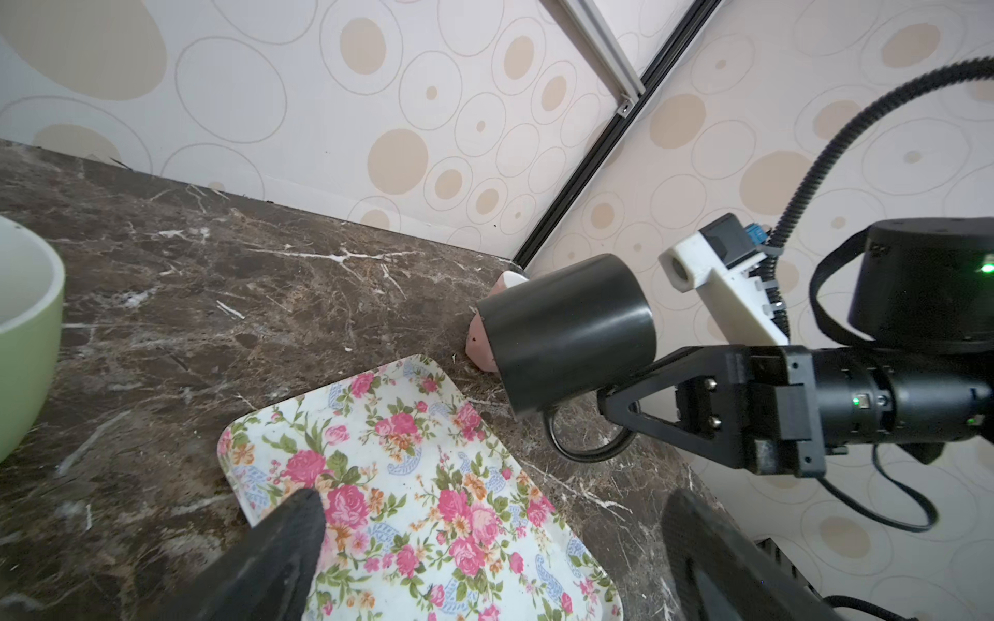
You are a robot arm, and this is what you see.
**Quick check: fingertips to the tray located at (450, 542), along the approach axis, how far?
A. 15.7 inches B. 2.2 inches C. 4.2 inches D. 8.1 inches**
C. 4.2 inches

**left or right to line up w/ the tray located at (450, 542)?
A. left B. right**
A. left

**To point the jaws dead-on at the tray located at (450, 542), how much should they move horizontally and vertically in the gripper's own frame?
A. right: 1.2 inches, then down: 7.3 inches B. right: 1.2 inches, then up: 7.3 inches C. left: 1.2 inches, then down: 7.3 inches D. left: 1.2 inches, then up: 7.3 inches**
C. left: 1.2 inches, then down: 7.3 inches

